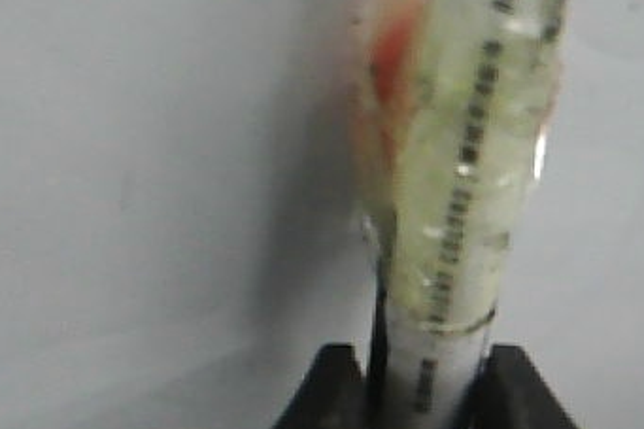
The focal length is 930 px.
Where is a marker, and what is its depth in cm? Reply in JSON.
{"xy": [457, 95], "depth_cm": 9.1}
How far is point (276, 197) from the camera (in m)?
0.117
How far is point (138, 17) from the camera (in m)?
0.098
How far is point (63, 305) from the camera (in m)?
0.108
